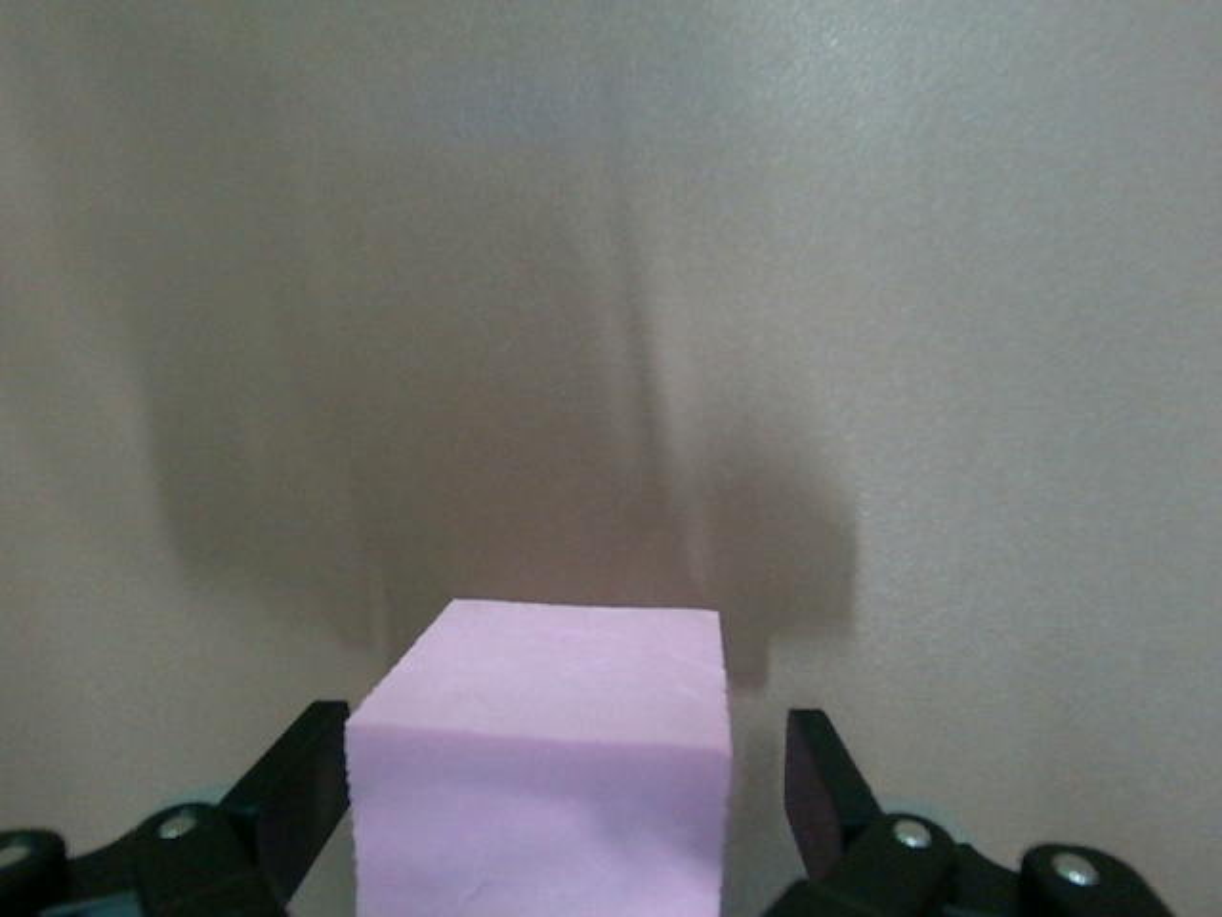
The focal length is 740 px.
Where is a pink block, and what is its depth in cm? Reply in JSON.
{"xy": [541, 753], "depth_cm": 11.4}
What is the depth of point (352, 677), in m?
0.183
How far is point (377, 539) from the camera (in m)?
0.176
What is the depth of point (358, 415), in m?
0.171
